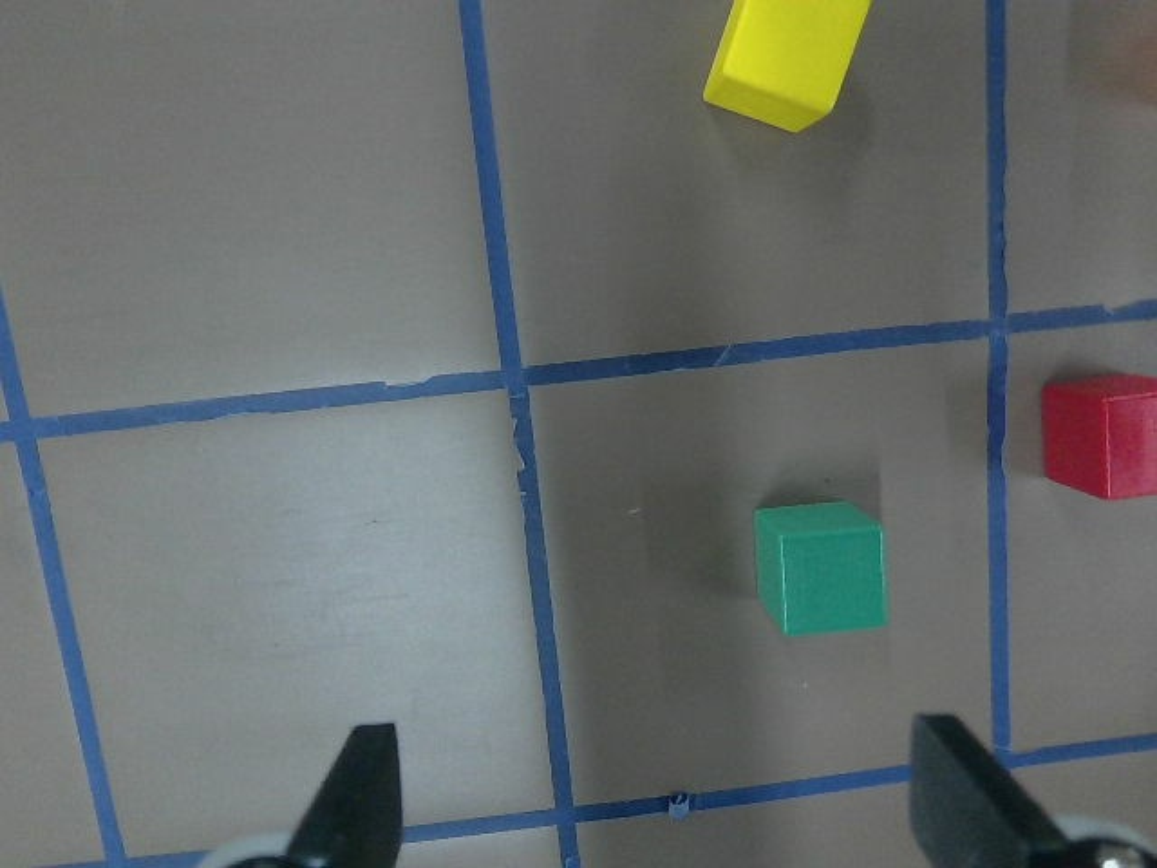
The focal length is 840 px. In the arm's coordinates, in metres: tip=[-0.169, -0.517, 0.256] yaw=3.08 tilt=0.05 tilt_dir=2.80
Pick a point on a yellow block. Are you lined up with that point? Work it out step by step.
Yellow block: pixel (785, 49)
Where the gripper would land: (585, 485)
Offset right in the image ≈ 0.084 m
Offset up in the image ≈ 0.190 m
Image right, in the arm's axes = (cos(yaw), sin(yaw)) = (cos(3.08), sin(3.08)) = (-0.998, 0.062)
Image up, in the arm's axes = (-sin(yaw), cos(yaw)) = (-0.062, -0.998)
Move = offset right × image right + offset up × image up = 0.084 × (-0.998, 0.062) + 0.190 × (-0.062, -0.998) = (-0.096, -0.184) m
New position = tip + move = (-0.169, -0.517) + (-0.096, -0.184) = (-0.265, -0.701) m
Distance to move = √((-0.096)² + (-0.184)²) = 0.208 m
Lined up (within 0.02 m)? 0.208 ≥ 0.02, so no
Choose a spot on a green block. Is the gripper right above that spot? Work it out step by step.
Green block: pixel (818, 550)
Where the gripper would land: (585, 485)
Offset right in the image ≈ 0.103 m
Offset up in the image ≈ -0.025 m
Image right, in the arm's axes = (cos(yaw), sin(yaw)) = (cos(3.08), sin(3.08)) = (-0.998, 0.062)
Image up, in the arm's axes = (-sin(yaw), cos(yaw)) = (-0.062, -0.998)
Move = offset right × image right + offset up × image up = 0.103 × (-0.998, 0.062) + (-0.025) × (-0.062, -0.998) = (-0.101, 0.031) m
New position = tip + move = (-0.169, -0.517) + (-0.101, 0.031) = (-0.270, -0.486) m
Distance to move = √((-0.101)² + 0.031²) = 0.106 m
Lined up (within 0.02 m)? 0.106 ≥ 0.02, so no
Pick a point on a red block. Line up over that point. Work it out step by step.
Red block: pixel (1098, 416)
Where the gripper would land: (585, 485)
Offset right in the image ≈ 0.233 m
Offset up in the image ≈ 0.032 m
Image right, in the arm's axes = (cos(yaw), sin(yaw)) = (cos(3.08), sin(3.08)) = (-0.998, 0.062)
Image up, in the arm's axes = (-sin(yaw), cos(yaw)) = (-0.062, -0.998)
Move = offset right × image right + offset up × image up = 0.233 × (-0.998, 0.062) + 0.032 × (-0.062, -0.998) = (-0.235, -0.017) m
New position = tip + move = (-0.169, -0.517) + (-0.235, -0.017) = (-0.404, -0.534) m
Distance to move = √((-0.235)² + (-0.017)²) = 0.236 m
Lined up to begin with (within 0.02 m)? 0.236 ≥ 0.02, so no
